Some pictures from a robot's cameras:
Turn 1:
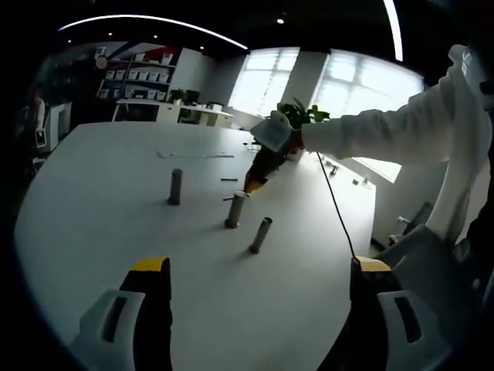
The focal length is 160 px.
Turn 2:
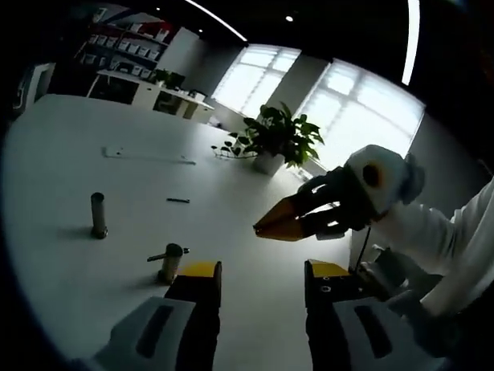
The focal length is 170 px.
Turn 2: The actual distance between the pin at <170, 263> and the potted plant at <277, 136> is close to 71.6cm.
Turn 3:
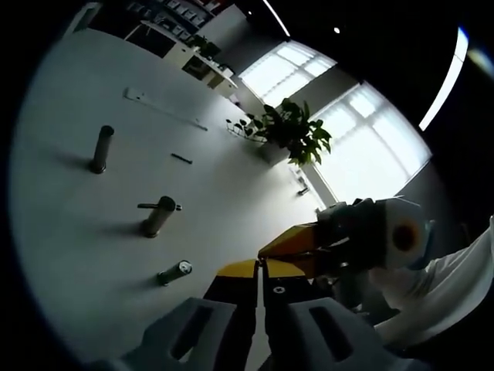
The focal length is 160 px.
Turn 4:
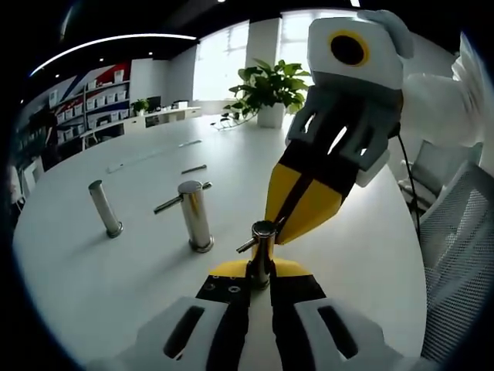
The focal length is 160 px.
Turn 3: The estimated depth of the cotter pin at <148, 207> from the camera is 13.1cm.
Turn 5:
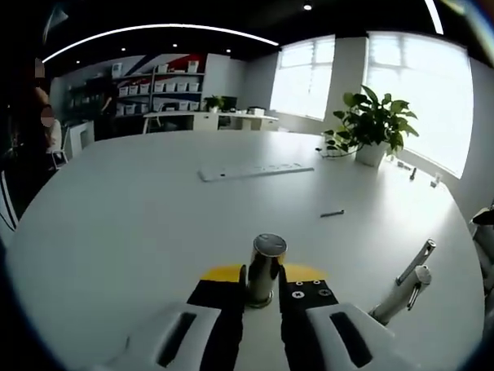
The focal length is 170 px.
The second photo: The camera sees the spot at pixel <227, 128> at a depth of 355.1cm.
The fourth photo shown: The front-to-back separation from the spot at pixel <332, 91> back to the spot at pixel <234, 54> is 245.1cm.
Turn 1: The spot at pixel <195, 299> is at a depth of 14.3cm.
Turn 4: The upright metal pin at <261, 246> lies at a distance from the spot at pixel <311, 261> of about 7.9cm.
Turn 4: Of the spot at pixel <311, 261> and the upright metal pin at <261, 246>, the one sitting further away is the spot at pixel <311, 261>.
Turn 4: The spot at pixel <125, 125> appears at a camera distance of 184.7cm.
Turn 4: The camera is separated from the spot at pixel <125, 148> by 41.2cm.
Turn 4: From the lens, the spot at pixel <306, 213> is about 9.0cm away.
